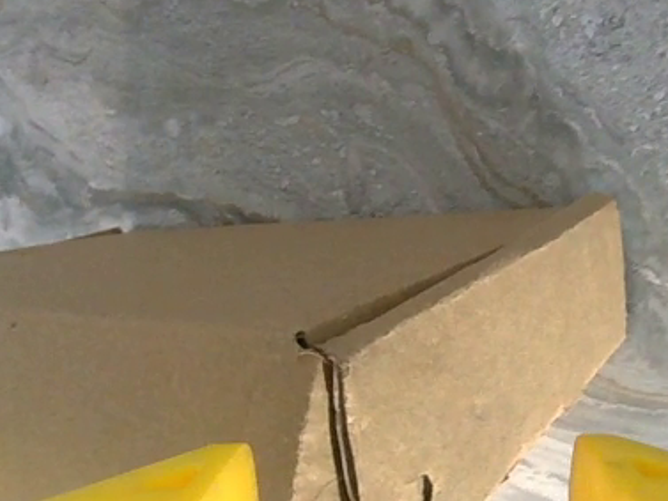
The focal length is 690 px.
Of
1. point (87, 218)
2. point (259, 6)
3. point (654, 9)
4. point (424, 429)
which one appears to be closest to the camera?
point (424, 429)

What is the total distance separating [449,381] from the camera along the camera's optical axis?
14.4 centimetres

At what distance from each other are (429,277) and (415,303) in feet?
0.05

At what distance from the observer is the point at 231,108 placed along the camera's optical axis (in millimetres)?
347

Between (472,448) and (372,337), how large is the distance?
4.7 cm

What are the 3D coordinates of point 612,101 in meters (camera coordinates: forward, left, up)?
(0.231, -0.097, 0.052)

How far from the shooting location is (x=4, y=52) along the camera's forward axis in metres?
0.47

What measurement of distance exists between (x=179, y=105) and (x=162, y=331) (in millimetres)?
254

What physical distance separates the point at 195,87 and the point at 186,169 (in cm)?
4.4

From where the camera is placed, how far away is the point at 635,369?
0.802 feet

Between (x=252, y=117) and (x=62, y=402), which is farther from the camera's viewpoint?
(x=252, y=117)

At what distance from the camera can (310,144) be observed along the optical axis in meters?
0.32

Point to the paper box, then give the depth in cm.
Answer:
(194, 319), 13.6 cm

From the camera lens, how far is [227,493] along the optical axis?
8.5cm

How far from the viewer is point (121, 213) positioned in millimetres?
418

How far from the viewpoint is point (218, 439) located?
0.409 ft

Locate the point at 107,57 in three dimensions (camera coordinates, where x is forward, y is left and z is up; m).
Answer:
(0.400, 0.128, 0.110)

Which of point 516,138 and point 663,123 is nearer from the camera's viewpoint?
point 663,123
